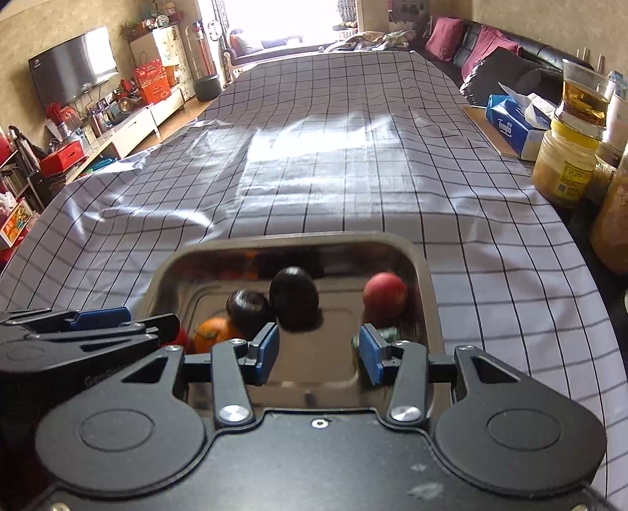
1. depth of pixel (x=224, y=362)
3.1 in
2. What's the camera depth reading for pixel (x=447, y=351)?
8.3 in
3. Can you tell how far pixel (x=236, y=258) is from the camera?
10.5 in
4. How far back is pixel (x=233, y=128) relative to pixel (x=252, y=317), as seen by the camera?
12.7 in
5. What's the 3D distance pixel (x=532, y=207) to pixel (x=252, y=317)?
13.7 in
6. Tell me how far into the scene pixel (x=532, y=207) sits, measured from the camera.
11.8 in
